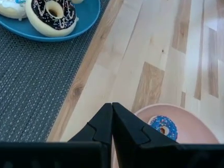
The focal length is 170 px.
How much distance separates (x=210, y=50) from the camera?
1.415 ft

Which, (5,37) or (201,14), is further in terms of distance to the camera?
(201,14)

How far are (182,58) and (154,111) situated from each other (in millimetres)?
170

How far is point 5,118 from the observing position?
210 millimetres

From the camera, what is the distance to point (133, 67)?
0.323m

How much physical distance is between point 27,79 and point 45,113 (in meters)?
0.059

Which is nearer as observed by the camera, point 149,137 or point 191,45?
point 149,137

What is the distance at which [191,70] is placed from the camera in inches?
14.83

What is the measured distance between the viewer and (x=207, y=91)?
0.367 m

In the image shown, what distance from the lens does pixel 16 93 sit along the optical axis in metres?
0.228

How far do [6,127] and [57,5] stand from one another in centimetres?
19.9

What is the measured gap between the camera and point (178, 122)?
0.291 m

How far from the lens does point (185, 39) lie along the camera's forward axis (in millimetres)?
414

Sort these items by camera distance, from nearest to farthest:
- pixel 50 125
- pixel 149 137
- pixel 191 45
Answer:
pixel 149 137 → pixel 50 125 → pixel 191 45

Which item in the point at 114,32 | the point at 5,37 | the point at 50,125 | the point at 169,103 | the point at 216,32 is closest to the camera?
the point at 50,125

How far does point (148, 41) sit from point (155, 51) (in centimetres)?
2.6

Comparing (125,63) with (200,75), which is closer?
(125,63)

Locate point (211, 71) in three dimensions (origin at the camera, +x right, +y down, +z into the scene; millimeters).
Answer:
(223, -28, 398)

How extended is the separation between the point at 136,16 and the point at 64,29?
0.194 metres

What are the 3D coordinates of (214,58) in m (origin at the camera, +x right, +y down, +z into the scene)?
(0.245, -0.062, 0.422)

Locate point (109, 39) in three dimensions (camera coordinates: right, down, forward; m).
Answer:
(-0.005, -0.088, 0.331)

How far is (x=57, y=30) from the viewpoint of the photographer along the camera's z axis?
253mm

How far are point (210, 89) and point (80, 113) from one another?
28.5 cm
